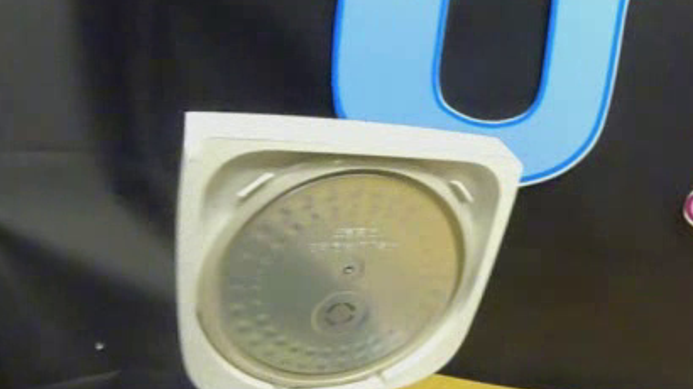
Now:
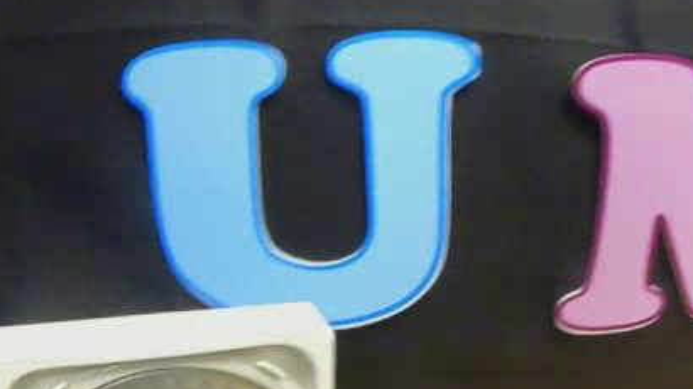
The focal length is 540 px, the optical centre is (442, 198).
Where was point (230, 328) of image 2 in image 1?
[442, 142]
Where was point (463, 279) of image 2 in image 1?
[609, 161]
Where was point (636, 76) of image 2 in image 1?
out of view
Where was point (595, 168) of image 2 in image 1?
out of view
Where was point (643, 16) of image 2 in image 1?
out of view
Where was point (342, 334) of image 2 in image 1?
hidden
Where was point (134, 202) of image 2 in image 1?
[310, 51]
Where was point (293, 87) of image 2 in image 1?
out of view
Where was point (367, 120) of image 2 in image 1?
out of view
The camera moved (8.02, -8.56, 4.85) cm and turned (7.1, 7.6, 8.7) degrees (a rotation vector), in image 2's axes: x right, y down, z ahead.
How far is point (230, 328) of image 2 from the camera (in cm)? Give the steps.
Same point in image 1: (442, 142)
Lens distortion: too large to triangulate
Depth ≈ 30.7 cm
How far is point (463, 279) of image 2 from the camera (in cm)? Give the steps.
Same point in image 1: (609, 161)
Lens distortion: too large to triangulate
Depth ≈ 51.9 cm
